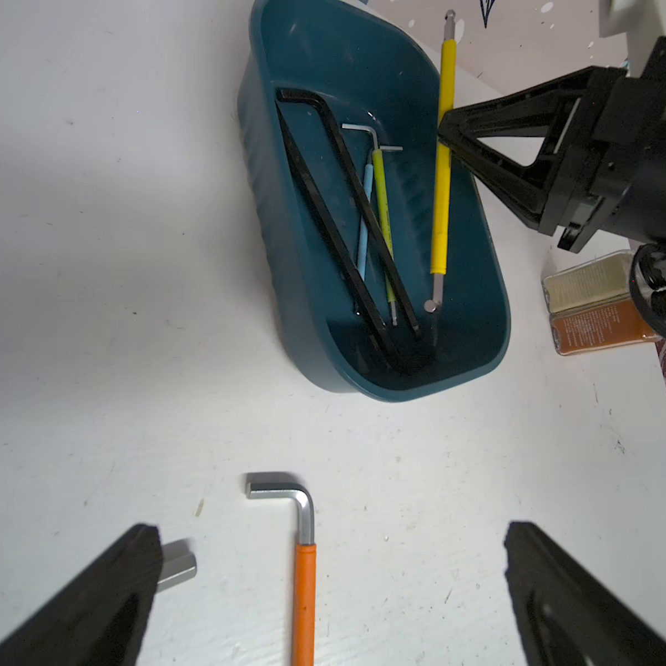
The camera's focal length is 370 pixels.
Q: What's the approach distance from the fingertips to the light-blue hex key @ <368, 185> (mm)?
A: about 261 mm
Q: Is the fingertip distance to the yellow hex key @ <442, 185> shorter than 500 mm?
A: yep
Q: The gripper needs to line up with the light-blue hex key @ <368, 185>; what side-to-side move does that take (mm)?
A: 27 mm right
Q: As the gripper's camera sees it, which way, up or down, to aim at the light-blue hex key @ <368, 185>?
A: up
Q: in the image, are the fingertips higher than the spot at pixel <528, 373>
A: nope
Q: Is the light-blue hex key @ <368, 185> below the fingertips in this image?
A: nope
